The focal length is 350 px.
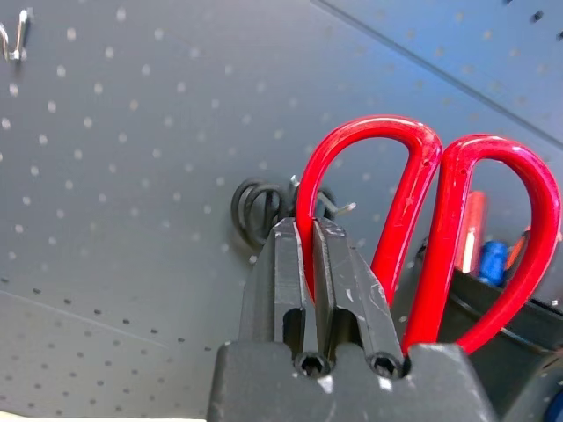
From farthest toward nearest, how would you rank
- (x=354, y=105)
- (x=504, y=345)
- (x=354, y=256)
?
(x=354, y=105), (x=504, y=345), (x=354, y=256)

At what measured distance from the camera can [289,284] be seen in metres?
0.08

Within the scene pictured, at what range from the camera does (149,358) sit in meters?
0.30

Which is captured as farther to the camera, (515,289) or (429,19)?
(429,19)

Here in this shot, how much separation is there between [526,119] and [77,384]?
430mm

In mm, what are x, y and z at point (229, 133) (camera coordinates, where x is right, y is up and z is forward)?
(-35, 55, 244)

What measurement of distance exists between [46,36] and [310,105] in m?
0.17

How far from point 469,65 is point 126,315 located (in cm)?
32.4

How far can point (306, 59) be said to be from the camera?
23.1cm

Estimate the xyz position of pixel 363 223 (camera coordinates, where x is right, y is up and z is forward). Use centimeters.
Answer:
(6.7, -0.9, 27.4)

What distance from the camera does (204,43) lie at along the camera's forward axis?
22.3cm

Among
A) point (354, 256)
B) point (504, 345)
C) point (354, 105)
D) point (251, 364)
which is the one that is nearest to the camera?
point (251, 364)

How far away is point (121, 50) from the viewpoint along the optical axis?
0.22 meters

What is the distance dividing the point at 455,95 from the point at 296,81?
4.57 inches

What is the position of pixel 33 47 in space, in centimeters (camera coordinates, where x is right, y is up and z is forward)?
(-15.4, 10.3, 21.8)

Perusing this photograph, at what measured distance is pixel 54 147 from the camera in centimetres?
23.9

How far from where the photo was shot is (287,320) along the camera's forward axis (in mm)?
77

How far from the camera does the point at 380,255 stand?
11.5cm

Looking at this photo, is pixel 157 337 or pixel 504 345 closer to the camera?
pixel 504 345

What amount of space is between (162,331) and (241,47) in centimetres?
23.3

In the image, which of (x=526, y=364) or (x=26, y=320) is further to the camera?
(x=26, y=320)

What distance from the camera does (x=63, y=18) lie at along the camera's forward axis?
0.699 ft

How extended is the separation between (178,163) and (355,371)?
0.715 feet
